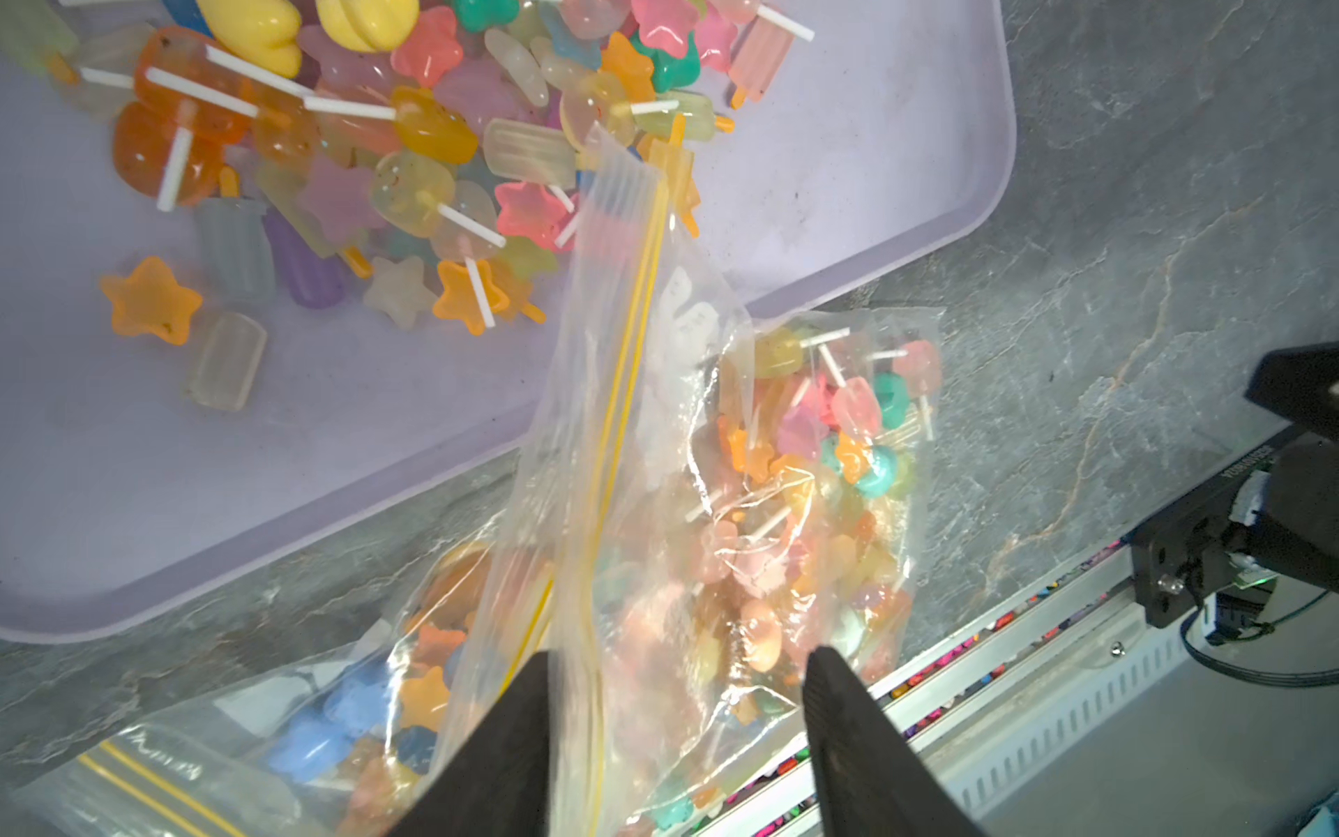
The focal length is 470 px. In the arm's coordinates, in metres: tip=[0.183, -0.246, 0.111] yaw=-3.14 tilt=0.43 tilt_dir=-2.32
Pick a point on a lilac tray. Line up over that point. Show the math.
Lilac tray: at (155, 495)
Where the gripper would land: (601, 513)
Offset right in the image ≈ -0.134 m
Offset up in the image ≈ 0.020 m
Image right, in the arm's axes = (cos(yaw), sin(yaw)) = (cos(-3.14), sin(-3.14)) = (-1.000, -0.002)
Image up, in the arm's axes = (-sin(yaw), cos(yaw)) = (0.002, -1.000)
Move = offset right · image right + offset up · image up = -0.134 · (-1.000, -0.002) + 0.020 · (0.002, -1.000) = (0.134, -0.020) m
New position = tip + move = (0.183, -0.246) + (0.134, -0.020) = (0.317, -0.266) m
Length of the move = √(0.134² + (-0.020)²) = 0.135 m
Already lined up (within 0.02 m)? 0.135 ≥ 0.02, so no
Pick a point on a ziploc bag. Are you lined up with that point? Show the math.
Ziploc bag: at (300, 754)
Where the gripper would land: (601, 513)
Offset right in the image ≈ -0.103 m
Offset up in the image ≈ -0.065 m
Image right, in the arm's axes = (cos(yaw), sin(yaw)) = (cos(-3.14), sin(-3.14)) = (-1.000, -0.002)
Image up, in the arm's axes = (-sin(yaw), cos(yaw)) = (0.002, -1.000)
Move = offset right · image right + offset up · image up = -0.103 · (-1.000, -0.002) + (-0.065) · (0.002, -1.000) = (0.103, 0.065) m
New position = tip + move = (0.183, -0.246) + (0.103, 0.065) = (0.286, -0.181) m
Length of the move = √(0.103² + 0.065²) = 0.122 m
Lined up (within 0.02 m)? 0.122 ≥ 0.02, so no
